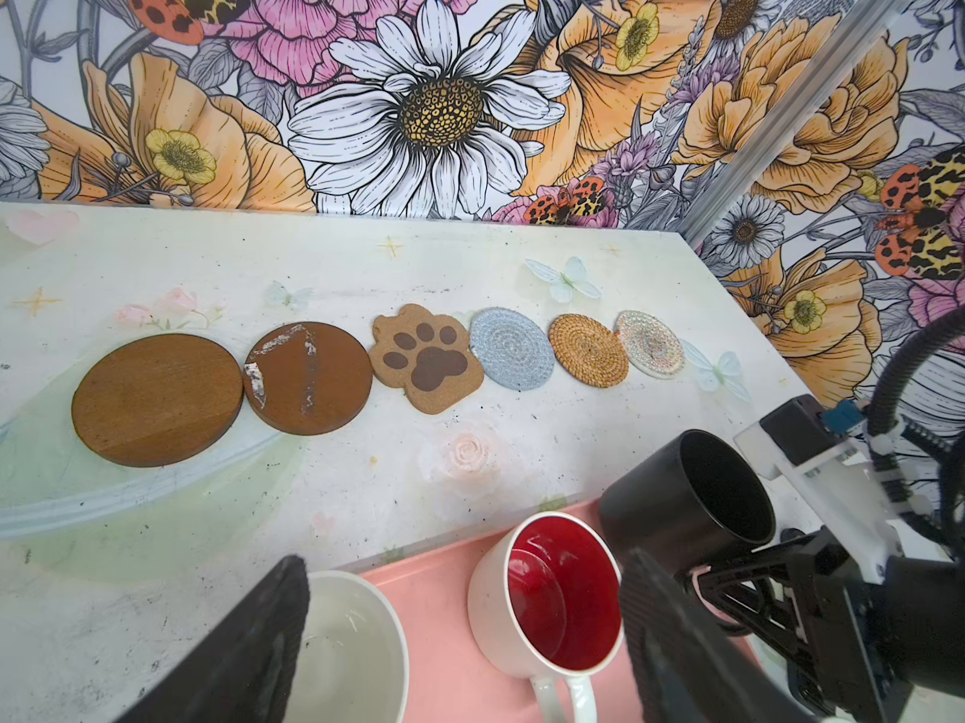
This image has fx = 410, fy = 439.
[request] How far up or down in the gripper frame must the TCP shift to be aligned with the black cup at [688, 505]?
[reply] down by 12.8 centimeters
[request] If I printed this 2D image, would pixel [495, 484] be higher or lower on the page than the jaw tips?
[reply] higher
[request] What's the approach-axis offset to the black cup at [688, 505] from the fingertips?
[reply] approximately 14.1 centimeters
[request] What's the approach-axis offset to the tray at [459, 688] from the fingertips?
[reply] approximately 8.8 centimeters
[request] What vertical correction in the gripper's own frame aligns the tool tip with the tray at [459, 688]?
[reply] down by 22.7 centimeters
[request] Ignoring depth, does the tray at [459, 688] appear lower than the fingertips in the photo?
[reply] yes
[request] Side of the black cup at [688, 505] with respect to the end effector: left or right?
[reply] right
